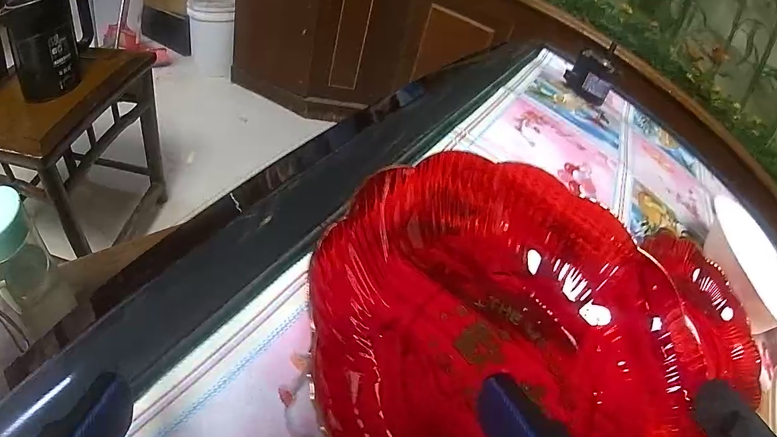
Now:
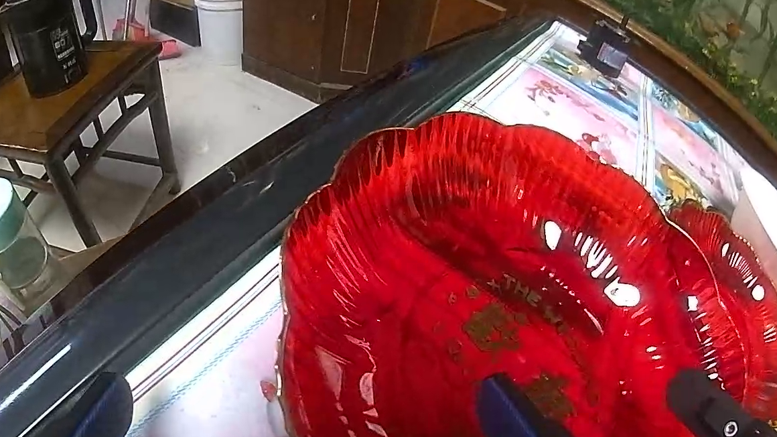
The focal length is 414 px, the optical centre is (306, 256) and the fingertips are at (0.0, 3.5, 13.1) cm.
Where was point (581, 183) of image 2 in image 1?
[562, 213]
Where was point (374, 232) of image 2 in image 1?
[378, 258]
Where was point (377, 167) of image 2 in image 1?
[383, 202]
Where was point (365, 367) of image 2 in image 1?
[372, 377]
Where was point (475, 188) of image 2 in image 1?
[466, 218]
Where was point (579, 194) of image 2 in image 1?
[560, 223]
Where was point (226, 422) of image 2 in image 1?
[248, 426]
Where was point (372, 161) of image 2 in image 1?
[378, 196]
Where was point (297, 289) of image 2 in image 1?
[318, 307]
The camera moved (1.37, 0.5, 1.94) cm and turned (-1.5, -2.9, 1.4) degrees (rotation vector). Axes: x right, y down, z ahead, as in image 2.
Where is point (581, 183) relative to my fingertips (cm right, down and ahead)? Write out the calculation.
In image 1: (562, 213)
Lens distortion: too large to triangulate
Depth ≈ 17.3 cm
Right of the camera ≈ 13.9 cm
Down from the camera ≈ -3.6 cm
From the fingertips = (right, down, depth) - fingertips = (13.9, -3.6, 17.3) - (0.0, 3.5, 13.1) = (13.9, -7.1, 4.2) cm
If I closed now, would that point be between the fingertips? no
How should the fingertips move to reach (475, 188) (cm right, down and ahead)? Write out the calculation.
In image 1: (466, 218)
Lens distortion: too large to triangulate
Depth ≈ 18.4 cm
Right of the camera ≈ 8.1 cm
Down from the camera ≈ -3.3 cm
From the fingertips = (right, down, depth) - fingertips = (8.1, -3.3, 18.4) - (0.0, 3.5, 13.1) = (8.1, -6.8, 5.3) cm
If I closed now, would that point be between the fingertips? no
